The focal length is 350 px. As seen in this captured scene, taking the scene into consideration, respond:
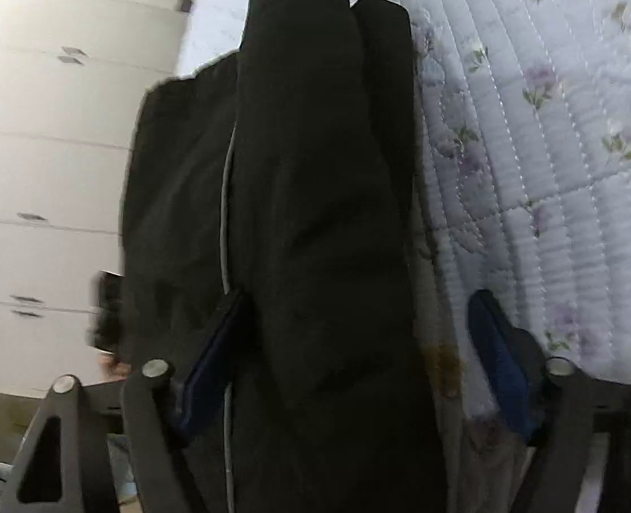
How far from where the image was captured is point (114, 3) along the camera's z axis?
4.557 ft

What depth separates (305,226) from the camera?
96mm

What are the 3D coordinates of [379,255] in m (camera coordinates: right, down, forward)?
(0.018, 0.000, 0.098)

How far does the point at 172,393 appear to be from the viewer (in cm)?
7.7

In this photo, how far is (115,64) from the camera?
1.429m

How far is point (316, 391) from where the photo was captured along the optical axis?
3.64 inches

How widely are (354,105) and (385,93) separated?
0.083 feet

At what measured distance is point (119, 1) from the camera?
1403 millimetres

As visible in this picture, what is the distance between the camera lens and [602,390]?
5.8cm

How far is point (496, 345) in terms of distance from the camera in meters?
0.083

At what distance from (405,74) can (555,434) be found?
0.127 m

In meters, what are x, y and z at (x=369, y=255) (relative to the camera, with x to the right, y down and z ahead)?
(0.015, 0.000, 0.097)

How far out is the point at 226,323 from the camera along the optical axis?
10.2 centimetres

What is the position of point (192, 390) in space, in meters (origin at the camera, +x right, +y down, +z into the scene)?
(-0.031, 0.034, 0.079)
